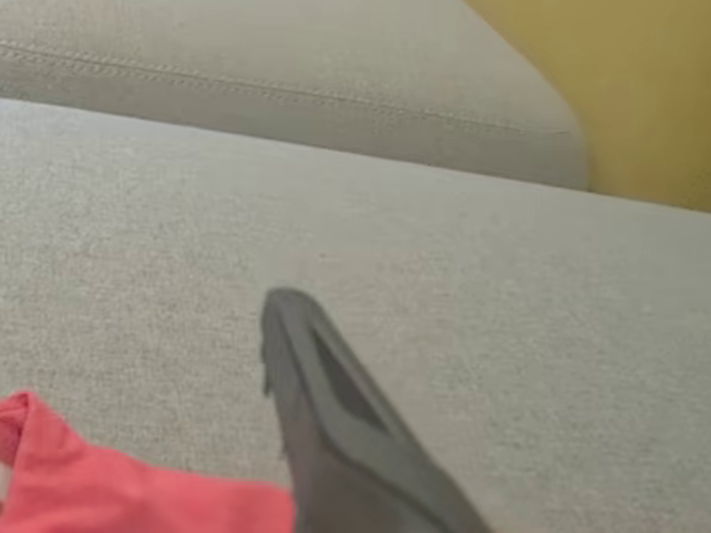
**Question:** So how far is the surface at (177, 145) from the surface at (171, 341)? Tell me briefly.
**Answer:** roughly 6.3 inches

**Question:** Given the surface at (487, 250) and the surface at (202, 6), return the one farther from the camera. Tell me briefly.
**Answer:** The surface at (202, 6) is the farther one.

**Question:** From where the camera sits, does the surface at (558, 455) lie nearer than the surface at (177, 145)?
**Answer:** Yes

